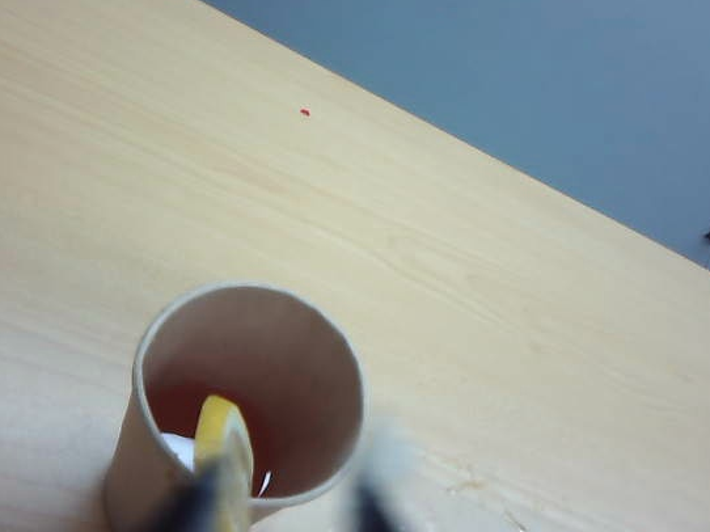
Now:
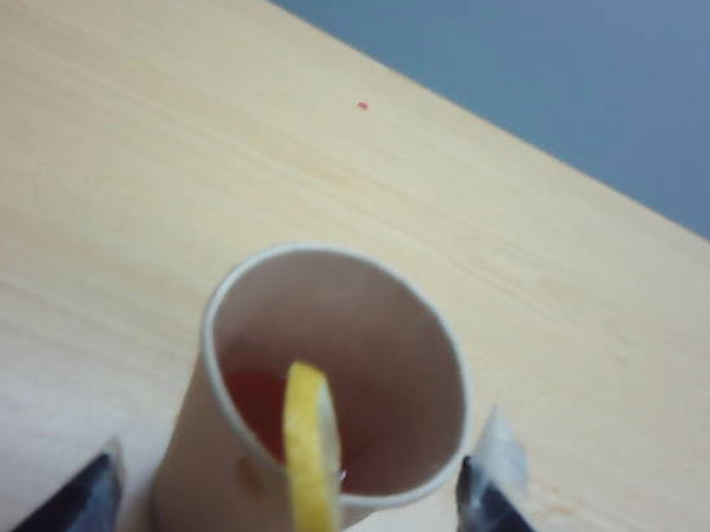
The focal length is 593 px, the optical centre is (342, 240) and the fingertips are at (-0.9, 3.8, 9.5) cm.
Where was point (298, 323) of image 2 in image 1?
[226, 344]
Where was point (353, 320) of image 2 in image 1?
[274, 341]
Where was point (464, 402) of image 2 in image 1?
[362, 413]
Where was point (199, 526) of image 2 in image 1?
[142, 519]
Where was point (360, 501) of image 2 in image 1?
[268, 502]
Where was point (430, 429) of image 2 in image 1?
[335, 433]
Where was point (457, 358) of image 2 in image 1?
[360, 374]
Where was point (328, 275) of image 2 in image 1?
[251, 307]
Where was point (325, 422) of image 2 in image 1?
[233, 446]
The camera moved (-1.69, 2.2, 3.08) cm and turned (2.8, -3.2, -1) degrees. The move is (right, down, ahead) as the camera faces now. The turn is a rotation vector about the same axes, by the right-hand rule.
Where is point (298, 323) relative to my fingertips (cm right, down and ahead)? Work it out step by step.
Same point in image 1: (226, 344)
Lens distortion: small
Corrected for the turn = (226, 344) rotated by (-2.8, 3.2, 1) degrees = (257, 371)
Parallax in y = 371 - 323 = 48 px
Pixels from centre = 371 - 240 = 131 px
Depth = (focal length * move down - pixels from centre * move ahead) / parallax = (593 * 2.2 - 131 * 3.08) / 48 = (1304.6 - 403.48) / 48 = 901.12 / 48 = 18.8 cm
Right of the camera = (x - centre x) * depth / focal length = (298 - 342) * 18.8 / 593 = -1.4 cm
Down from the camera = (y - centre y) * depth / focal length = (323 - 240) * 18.8 / 593 = 2.6 cm
From the fingertips = (right, down, depth) - fingertips = (-1.4, 2.6, 18.8) - (-0.9, 3.8, 9.5) = (-0.5, -1.2, 9.3) cm
Is that point where the fingertips would close? no
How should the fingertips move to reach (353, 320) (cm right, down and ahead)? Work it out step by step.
Same point in image 1: (274, 341)
Lens distortion: small
Corrected for the turn = (274, 341) rotated by (-2.8, 3.2, 1) degrees = (305, 370)
Parallax in y = 370 - 320 = 50 px
Pixels from centre = 370 - 240 = 130 px
Depth = (focal length * move down - pixels from centre * move ahead) / parallax = (593 * 2.2 - 130 * 3.08) / 50 = (1304.6 - 400.4) / 50 = 904.2 / 50 = 18.1 cm
Right of the camera = (x - centre x) * depth / focal length = (353 - 342) * 18.1 / 593 = 0.3 cm
Down from the camera = (y - centre y) * depth / focal length = (320 - 240) * 18.1 / 593 = 2.4 cm
From the fingertips = (right, down, depth) - fingertips = (0.3, 2.4, 18.1) - (-0.9, 3.8, 9.5) = (1.2, -1.4, 8.6) cm
Is that point where the fingertips would close? no
